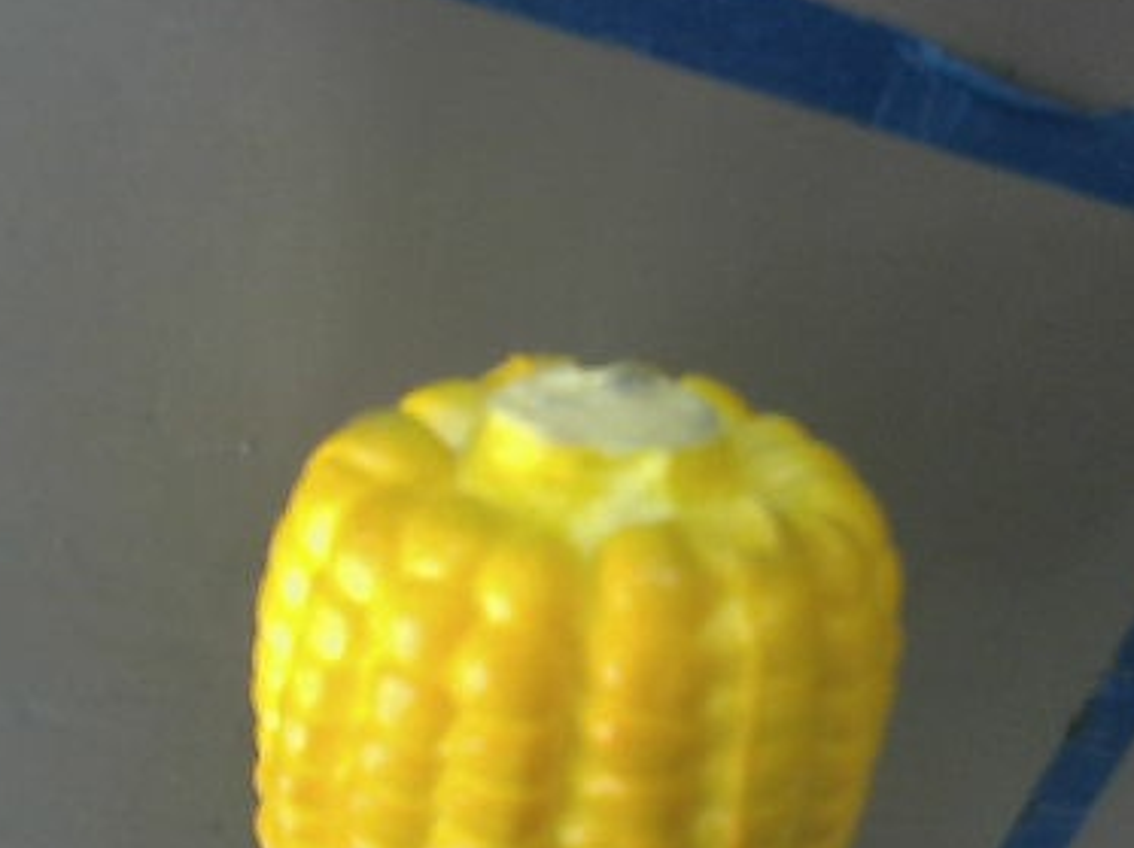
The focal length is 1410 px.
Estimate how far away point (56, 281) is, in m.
0.138
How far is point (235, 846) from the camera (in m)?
0.172
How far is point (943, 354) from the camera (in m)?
0.155
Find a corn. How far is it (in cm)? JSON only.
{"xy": [576, 618], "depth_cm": 9.7}
